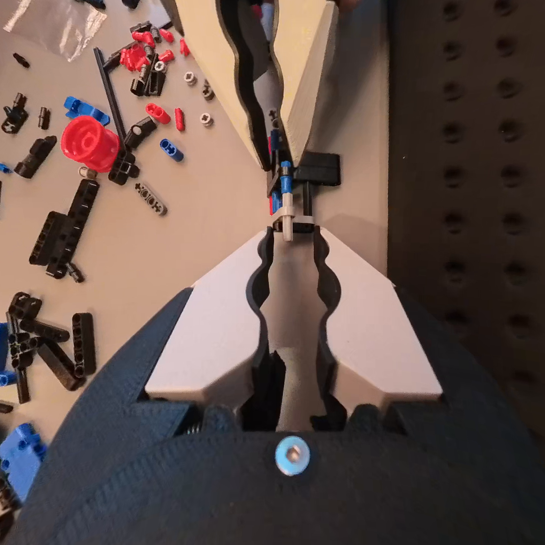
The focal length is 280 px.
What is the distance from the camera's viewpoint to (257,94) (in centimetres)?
17.7

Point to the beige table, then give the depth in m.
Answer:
[196,252], 0.179 m

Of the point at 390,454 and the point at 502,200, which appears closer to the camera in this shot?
the point at 390,454

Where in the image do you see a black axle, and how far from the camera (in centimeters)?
(109, 92), 20.8 centimeters

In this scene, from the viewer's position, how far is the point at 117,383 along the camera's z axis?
2.74 inches

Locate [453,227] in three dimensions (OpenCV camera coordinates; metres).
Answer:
(0.082, -0.021, 0.119)

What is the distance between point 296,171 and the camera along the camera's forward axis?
0.485 feet

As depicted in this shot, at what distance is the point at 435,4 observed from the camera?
0.424ft

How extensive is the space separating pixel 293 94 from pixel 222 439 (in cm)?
12.4

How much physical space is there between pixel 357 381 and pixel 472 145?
0.403 ft

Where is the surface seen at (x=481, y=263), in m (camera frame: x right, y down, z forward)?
(0.091, -0.004, 0.114)

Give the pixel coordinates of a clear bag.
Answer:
(54, 20)

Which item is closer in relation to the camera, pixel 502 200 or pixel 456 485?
pixel 456 485

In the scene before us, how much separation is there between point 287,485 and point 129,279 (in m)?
0.17

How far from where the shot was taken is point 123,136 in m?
0.20

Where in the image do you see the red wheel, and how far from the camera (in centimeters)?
[89,143], 19.9 centimeters

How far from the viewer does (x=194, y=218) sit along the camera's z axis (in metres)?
0.18

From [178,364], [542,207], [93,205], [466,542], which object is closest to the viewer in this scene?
[466,542]

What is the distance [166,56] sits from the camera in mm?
196

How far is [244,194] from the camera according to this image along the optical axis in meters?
0.17

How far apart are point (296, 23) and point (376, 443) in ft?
0.45

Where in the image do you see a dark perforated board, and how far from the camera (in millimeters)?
(503, 179), 114 millimeters
